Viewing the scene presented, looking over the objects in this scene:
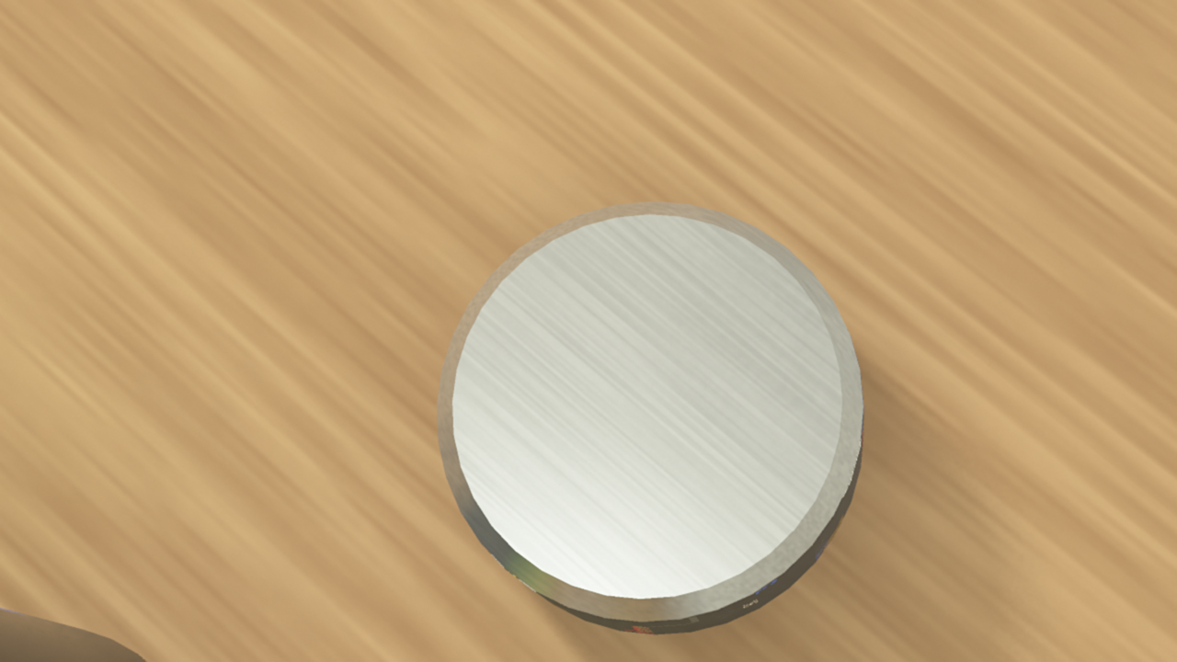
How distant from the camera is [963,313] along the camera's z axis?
0.43 m

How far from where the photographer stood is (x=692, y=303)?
406 mm

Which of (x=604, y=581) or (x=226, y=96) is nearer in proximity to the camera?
(x=604, y=581)

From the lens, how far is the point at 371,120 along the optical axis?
0.46m

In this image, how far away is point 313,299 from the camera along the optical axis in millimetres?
454

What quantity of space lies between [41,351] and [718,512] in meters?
0.16

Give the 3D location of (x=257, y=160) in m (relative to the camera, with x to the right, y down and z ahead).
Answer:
(-0.075, -0.039, 0.464)

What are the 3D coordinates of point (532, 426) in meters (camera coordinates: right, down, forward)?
(-0.011, 0.019, 0.405)

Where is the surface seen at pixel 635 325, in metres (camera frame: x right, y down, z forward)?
(0.009, -0.001, 0.407)

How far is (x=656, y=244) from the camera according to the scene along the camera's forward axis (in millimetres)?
410

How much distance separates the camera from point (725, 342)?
403 millimetres

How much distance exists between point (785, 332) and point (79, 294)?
0.17 meters

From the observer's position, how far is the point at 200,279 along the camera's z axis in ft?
1.50

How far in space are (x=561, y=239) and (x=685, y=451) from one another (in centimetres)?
5.0

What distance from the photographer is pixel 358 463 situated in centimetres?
44.4

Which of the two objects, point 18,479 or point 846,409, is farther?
point 18,479

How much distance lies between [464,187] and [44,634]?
13.7 cm

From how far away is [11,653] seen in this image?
351mm

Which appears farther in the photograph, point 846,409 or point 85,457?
point 85,457

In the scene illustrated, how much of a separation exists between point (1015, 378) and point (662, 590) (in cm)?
9.2
